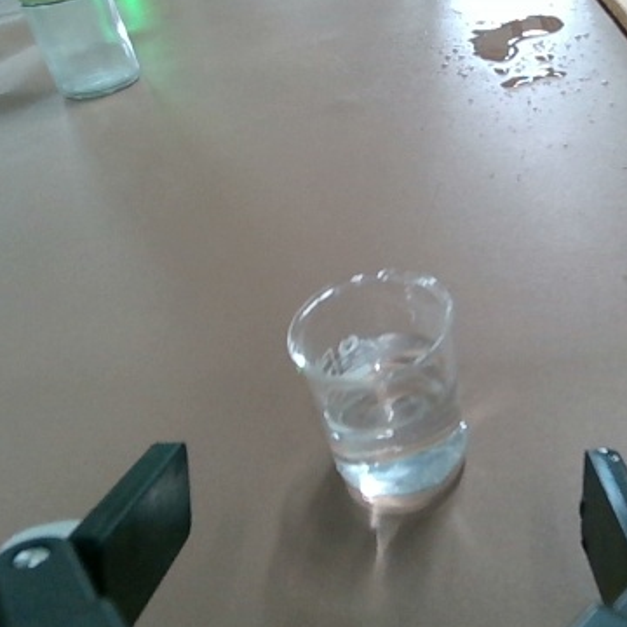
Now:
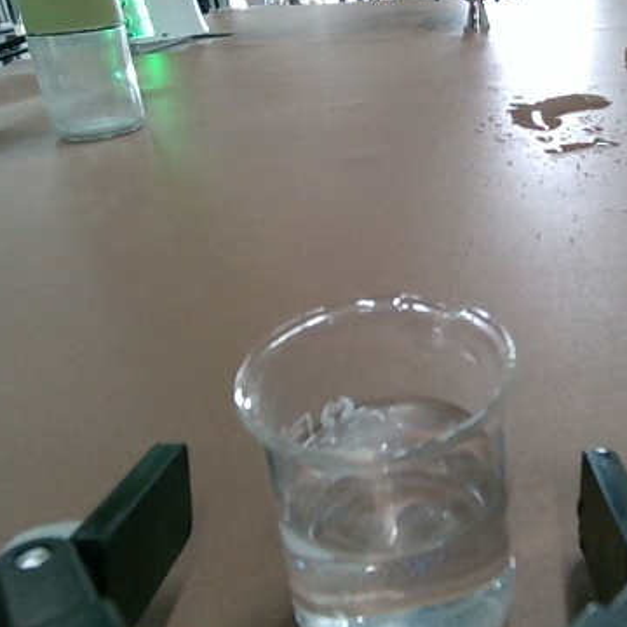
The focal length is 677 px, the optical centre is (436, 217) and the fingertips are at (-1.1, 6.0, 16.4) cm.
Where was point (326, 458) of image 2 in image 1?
[343, 381]
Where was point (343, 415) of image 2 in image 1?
[352, 346]
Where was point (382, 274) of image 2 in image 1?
[366, 220]
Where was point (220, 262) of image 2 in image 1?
[235, 218]
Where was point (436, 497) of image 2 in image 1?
[415, 390]
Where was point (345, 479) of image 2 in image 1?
[357, 389]
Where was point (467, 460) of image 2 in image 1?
[432, 369]
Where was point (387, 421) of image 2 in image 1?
[379, 348]
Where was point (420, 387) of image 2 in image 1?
[398, 325]
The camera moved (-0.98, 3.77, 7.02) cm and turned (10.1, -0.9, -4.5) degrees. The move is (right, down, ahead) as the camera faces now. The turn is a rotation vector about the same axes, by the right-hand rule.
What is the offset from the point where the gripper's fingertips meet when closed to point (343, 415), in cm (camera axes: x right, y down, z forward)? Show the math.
Match in image 1: (352, 346)
Lens distortion: small
Without the rotation = (352, 346) rotated by (-10.1, 0.9, 4.5) degrees = (344, 468)
Shift in y = 468 - 415 = 53 px
Pixels from centre = 468 - 217 = 251 px
Depth = (focal length * move down - pixels from centre * move ahead) / shift = (677 * 3.77 - 251 * 7.02) / 53 = (2552.29 - 1762.02) / 53 = 790.27 / 53 = 14.9 cm
Right of the camera = (x - centre x) * depth / focal length = (343 - 436) * 14.9 / 677 = -2.0 cm
Down from the camera = (y - centre y) * depth / focal length = (415 - 217) * 14.9 / 677 = 4.4 cm
From the fingertips = (right, down, depth) - fingertips = (-2.0, 4.4, 14.9) - (-1.1, 6.0, 16.4) = (-0.9, -1.6, -1.5) cm
Between the fingers? maybe
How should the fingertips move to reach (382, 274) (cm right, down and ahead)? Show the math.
Match in image 1: (366, 220)
Lens distortion: small
Without the rotation = (366, 220) rotated by (-10.1, 0.9, 4.5) degrees = (371, 335)
Shift in y = 335 - 274 = 61 px
Pixels from centre = 335 - 217 = 118 px
Depth = (focal length * move down - pixels from centre * move ahead) / shift = (677 * 3.77 - 118 * 7.02) / 61 = (2552.29 - 828.36) / 61 = 1723.93 / 61 = 28.3 cm
Right of the camera = (x - centre x) * depth / focal length = (382 - 436) * 28.3 / 677 = -2.3 cm
Down from the camera = (y - centre y) * depth / focal length = (274 - 217) * 28.3 / 677 = 2.4 cm
From the fingertips = (right, down, depth) - fingertips = (-2.3, 2.4, 28.3) - (-1.1, 6.0, 16.4) = (-1.2, -3.6, 11.9) cm
Between the fingers? no
